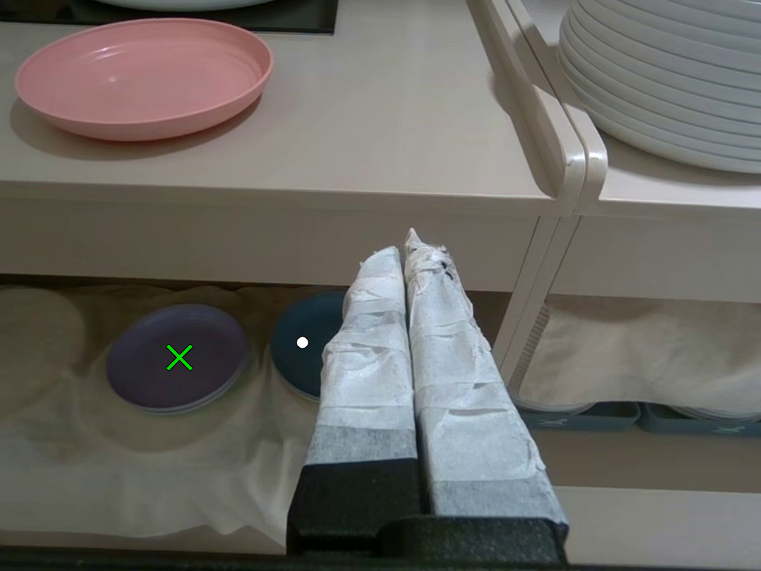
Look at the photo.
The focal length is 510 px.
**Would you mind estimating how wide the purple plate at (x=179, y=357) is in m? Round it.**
0.19

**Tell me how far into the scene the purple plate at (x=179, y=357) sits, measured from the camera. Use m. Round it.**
0.75

